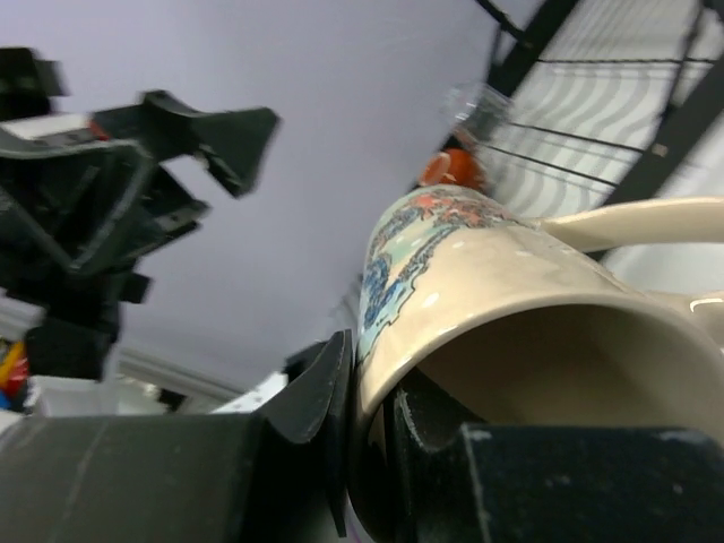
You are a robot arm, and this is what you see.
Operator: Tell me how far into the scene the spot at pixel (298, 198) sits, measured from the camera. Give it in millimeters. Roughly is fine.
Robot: 675 millimetres
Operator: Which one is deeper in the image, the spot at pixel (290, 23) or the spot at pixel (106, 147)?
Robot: the spot at pixel (290, 23)
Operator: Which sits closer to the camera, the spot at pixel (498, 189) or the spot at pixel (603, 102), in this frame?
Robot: the spot at pixel (603, 102)
